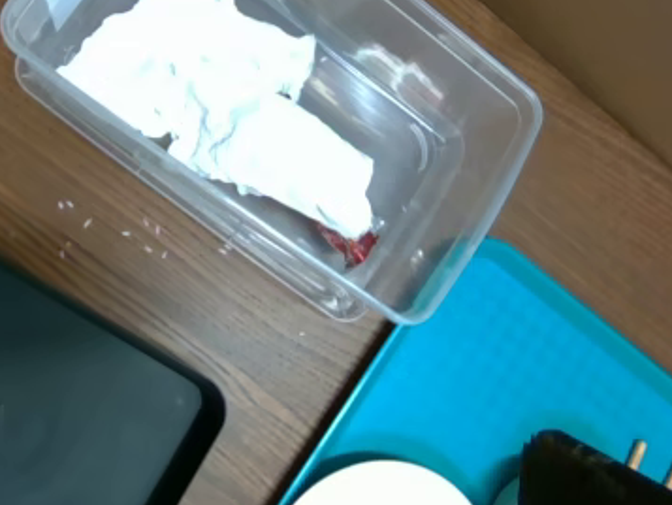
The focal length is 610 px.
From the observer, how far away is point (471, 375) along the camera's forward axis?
1.719 ft

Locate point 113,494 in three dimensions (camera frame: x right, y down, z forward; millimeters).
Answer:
(-156, 171, 413)

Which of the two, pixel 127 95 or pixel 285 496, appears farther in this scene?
pixel 285 496

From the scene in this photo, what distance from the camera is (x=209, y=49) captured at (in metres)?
0.440

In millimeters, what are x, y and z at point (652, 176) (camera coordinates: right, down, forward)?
(283, -70, 608)

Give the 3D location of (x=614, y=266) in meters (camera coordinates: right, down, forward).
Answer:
(0.241, 0.012, 0.585)

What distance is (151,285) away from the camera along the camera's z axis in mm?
436

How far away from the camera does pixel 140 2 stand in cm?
42.9

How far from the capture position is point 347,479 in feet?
1.528

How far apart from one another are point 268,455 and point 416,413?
4.88 inches

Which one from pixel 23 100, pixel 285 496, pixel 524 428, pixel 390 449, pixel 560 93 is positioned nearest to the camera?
pixel 23 100

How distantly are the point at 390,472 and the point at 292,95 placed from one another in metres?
0.295

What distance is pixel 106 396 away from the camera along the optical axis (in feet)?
1.366

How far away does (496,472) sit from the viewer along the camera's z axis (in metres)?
0.526

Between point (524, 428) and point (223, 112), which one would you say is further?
point (524, 428)

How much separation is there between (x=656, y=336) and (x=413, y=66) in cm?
33.5

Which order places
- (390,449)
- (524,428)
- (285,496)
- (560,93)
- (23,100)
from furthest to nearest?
(560,93)
(524,428)
(390,449)
(285,496)
(23,100)

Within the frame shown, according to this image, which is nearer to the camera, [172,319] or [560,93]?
[172,319]

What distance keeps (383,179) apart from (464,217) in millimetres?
80

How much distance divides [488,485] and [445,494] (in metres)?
0.052

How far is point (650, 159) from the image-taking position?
608 mm

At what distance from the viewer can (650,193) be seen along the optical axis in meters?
0.606

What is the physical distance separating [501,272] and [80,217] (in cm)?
34.4
